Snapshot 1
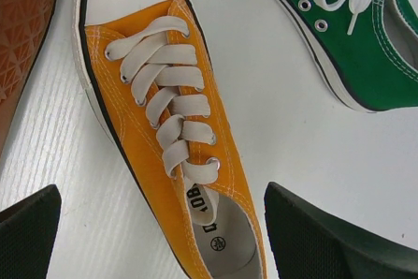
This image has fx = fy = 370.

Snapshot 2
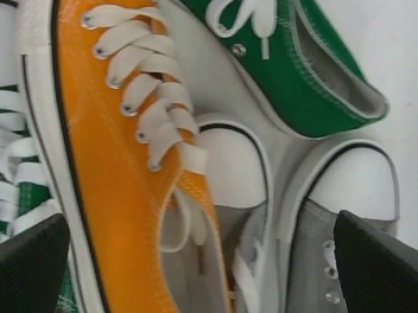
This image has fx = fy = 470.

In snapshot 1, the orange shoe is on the left.
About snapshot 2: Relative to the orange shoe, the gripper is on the right.
